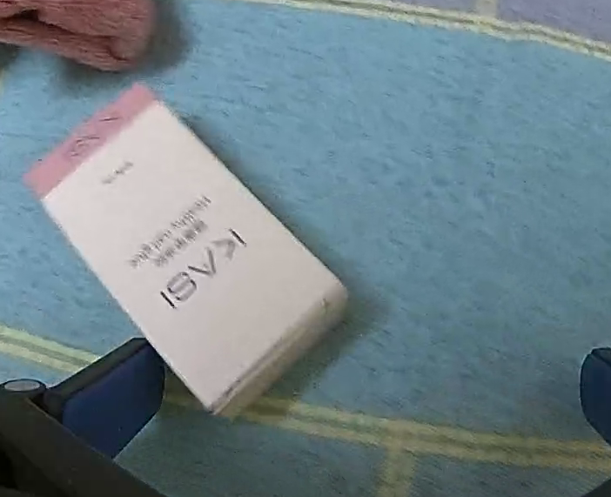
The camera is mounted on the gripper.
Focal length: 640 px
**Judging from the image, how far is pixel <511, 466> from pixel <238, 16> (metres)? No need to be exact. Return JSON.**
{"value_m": 0.15}

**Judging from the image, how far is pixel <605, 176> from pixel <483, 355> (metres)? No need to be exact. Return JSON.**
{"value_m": 0.06}

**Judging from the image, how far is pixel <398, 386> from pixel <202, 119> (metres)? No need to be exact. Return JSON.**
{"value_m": 0.09}

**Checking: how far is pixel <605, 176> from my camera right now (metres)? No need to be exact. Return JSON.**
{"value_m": 0.17}

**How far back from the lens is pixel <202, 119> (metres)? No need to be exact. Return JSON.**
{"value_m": 0.18}

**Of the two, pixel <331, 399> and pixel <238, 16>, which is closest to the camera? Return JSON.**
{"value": "pixel <331, 399>"}

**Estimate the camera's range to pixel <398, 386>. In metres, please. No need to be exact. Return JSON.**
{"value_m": 0.16}

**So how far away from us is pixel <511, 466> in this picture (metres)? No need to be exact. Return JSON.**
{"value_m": 0.15}

